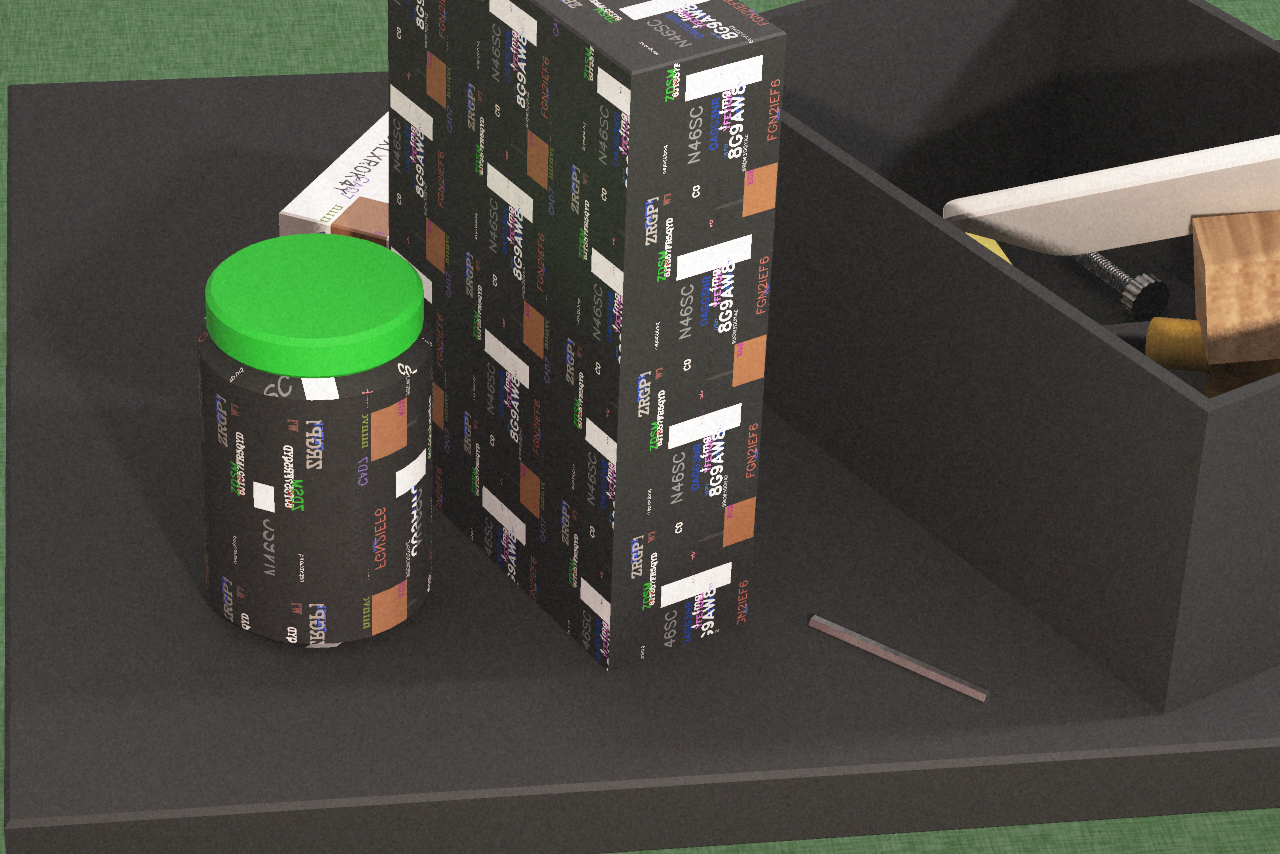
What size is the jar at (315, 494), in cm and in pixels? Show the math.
Actual size ~ 13.8 cm
Endpoints: (315, 234), (315, 647)
Apparent size = 647 - 234 = 413 px
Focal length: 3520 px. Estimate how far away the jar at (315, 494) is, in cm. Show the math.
Distance = focal length * actual size / apparent size = 3520 * 13.8 / 413 = 117.6 cm
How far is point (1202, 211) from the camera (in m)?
1.257
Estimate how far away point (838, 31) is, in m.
1.355
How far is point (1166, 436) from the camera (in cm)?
112.9
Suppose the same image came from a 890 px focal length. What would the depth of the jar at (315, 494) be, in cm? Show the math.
Distance = focal length * actual size / apparent size = 890 * 13.8 / 413 = 29.7 cm
